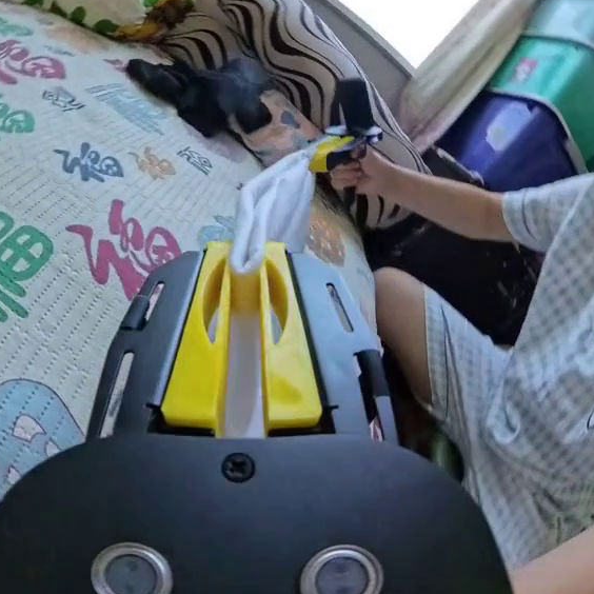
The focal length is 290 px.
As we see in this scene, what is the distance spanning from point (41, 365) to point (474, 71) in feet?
4.541

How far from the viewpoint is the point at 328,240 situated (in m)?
0.601

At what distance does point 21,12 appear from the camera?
253 mm

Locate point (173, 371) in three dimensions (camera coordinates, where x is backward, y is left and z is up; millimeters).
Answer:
(-72, 31, -20)

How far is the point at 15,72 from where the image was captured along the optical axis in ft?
0.677

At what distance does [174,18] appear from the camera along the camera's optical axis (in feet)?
1.989

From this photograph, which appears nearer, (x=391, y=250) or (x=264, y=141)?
(x=264, y=141)

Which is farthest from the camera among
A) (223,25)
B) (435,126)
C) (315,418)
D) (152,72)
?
(435,126)

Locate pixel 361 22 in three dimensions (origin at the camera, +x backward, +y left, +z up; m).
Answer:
(-0.862, -0.328, 1.090)

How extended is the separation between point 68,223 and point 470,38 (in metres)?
1.417

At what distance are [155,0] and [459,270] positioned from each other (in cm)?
122.7

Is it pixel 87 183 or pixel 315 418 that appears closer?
pixel 315 418

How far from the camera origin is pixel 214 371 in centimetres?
7.4

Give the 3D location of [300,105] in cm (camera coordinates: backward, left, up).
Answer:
(-67.9, -2.6, 50.3)

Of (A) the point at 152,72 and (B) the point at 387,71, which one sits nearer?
(A) the point at 152,72

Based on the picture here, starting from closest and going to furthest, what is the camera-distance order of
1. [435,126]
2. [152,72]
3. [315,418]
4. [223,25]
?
[315,418]
[152,72]
[223,25]
[435,126]

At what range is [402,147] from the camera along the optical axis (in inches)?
28.44

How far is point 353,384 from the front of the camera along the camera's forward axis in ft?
0.248

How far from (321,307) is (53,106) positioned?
439 mm

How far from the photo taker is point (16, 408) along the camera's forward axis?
0.129 metres

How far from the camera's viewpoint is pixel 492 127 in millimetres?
755

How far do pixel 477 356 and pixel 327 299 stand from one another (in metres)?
0.547

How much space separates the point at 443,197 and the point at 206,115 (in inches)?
19.53
